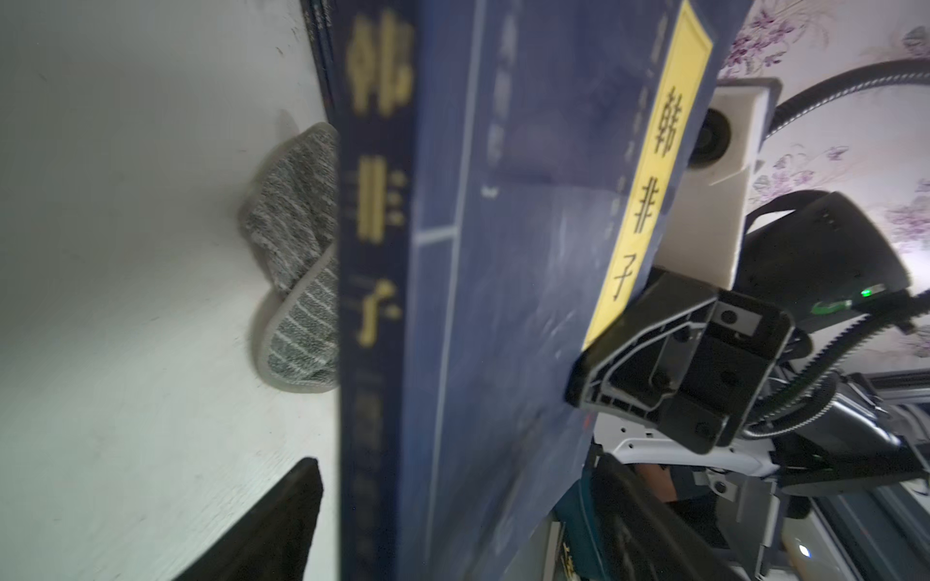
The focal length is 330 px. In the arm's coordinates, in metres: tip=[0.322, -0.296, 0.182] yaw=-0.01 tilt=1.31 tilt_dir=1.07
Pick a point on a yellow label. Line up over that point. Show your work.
Yellow label: pixel (689, 49)
Going straight down, the gripper lands at: (167, 486)
Offset right in the image ~ -0.030 m, after correcting for the viewing angle (in raw pixels, the point is right of the landing spot)
Offset up in the image ~ 0.083 m
Image right, in the arm's axes = (cos(yaw), sin(yaw)) = (cos(-0.01), sin(-0.01)) = (1.000, -0.010)
Image up, in the arm's axes = (-sin(yaw), cos(yaw)) = (0.010, 1.000)
Move = offset right * image right + offset up * image up = -0.030 * (1.000, -0.010) + 0.083 * (0.010, 1.000) = (-0.029, 0.083) m
New position = tip + move = (0.322, -0.296) + (-0.029, 0.083) = (0.293, -0.213) m
Length of the move = sqrt((-0.029)**2 + 0.083**2) = 0.088 m
Lined up before moving (within 0.02 m)? 0.088 >= 0.02, so no
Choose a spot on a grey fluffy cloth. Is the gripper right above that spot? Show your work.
Grey fluffy cloth: pixel (288, 224)
Going straight down, the gripper lands at: (167, 486)
Offset right in the image ~ 0.013 m
Offset up in the image ~ 0.178 m
Image right, in the arm's axes = (cos(yaw), sin(yaw)) = (cos(-0.01), sin(-0.01)) = (1.000, -0.010)
Image up, in the arm's axes = (-sin(yaw), cos(yaw)) = (0.010, 1.000)
Move = offset right * image right + offset up * image up = 0.013 * (1.000, -0.010) + 0.178 * (0.010, 1.000) = (0.015, 0.178) m
New position = tip + move = (0.322, -0.296) + (0.015, 0.178) = (0.337, -0.118) m
Length of the move = sqrt(0.015**2 + 0.178**2) = 0.179 m
Lined up (within 0.02 m)? 0.179 >= 0.02, so no
